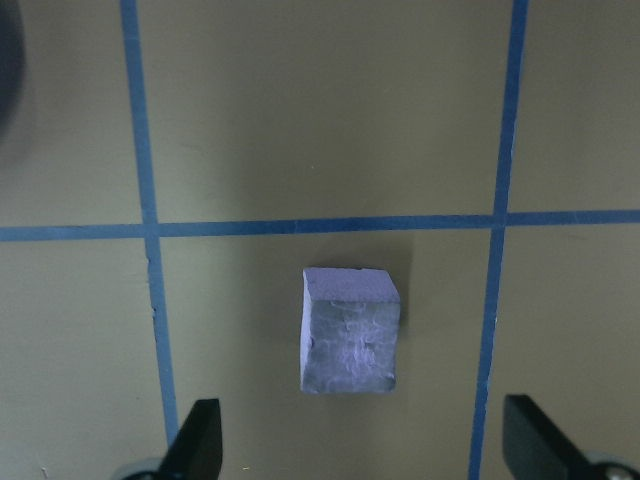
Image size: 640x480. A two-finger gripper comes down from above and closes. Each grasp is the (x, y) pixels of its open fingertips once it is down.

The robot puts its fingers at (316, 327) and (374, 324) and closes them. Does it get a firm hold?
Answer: No

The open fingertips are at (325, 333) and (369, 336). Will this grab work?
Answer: No

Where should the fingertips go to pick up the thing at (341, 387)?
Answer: [[288, 324], [403, 327]]

